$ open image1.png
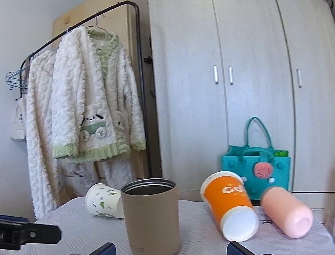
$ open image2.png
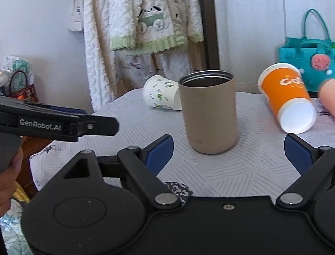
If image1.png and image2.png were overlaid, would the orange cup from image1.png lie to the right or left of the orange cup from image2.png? Left
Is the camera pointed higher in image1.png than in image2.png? Yes
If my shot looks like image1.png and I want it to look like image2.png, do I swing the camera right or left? Left
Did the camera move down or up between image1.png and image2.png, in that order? Down
